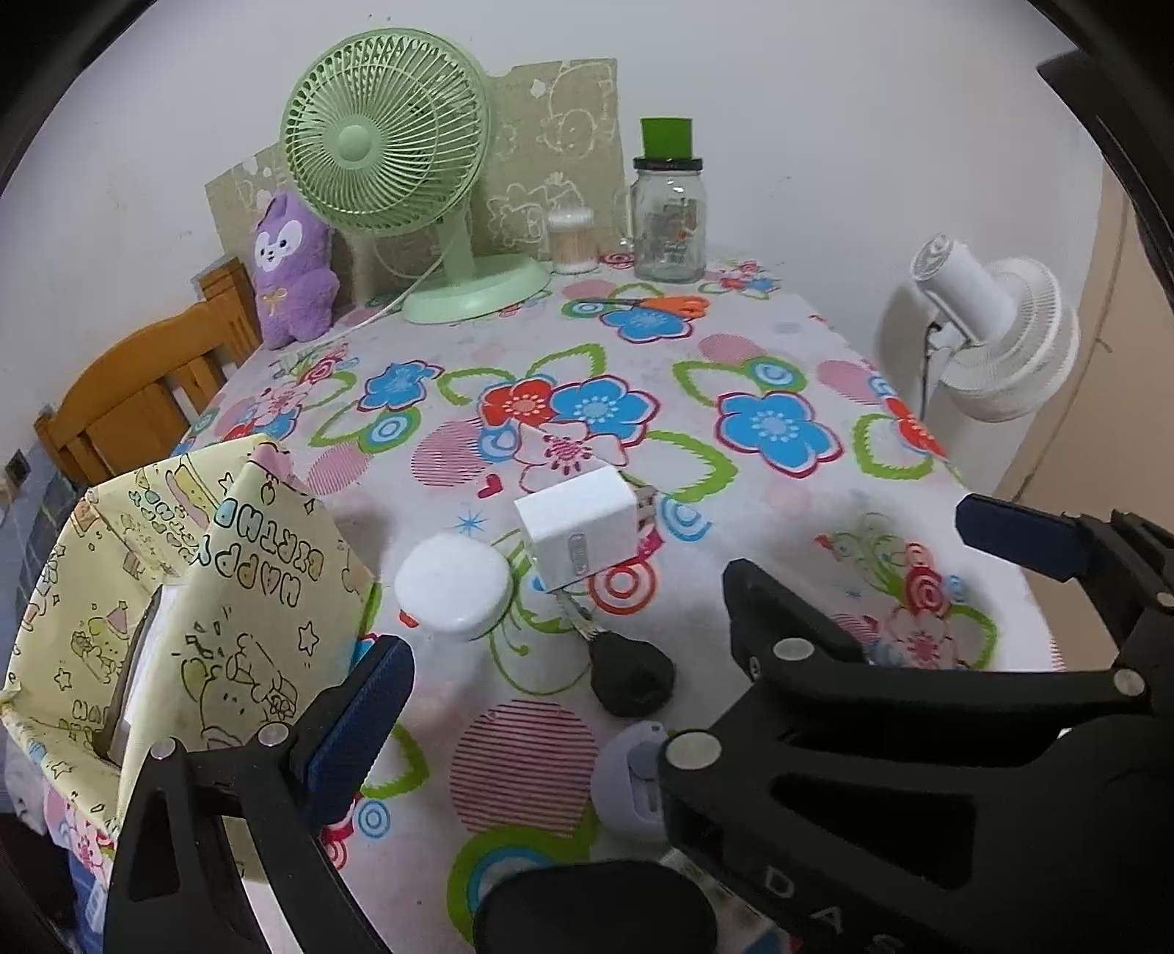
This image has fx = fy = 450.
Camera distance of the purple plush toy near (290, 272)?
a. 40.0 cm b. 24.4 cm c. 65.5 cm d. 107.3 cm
a

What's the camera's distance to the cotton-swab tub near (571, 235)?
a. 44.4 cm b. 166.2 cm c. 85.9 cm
a

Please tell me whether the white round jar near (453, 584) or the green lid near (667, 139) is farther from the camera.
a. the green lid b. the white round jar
a

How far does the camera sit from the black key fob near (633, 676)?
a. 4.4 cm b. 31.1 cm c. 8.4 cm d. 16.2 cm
d

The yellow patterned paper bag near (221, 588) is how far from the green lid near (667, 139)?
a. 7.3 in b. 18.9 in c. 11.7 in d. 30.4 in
b

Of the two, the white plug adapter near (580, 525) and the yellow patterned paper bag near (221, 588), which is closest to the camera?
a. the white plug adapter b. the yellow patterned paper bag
b

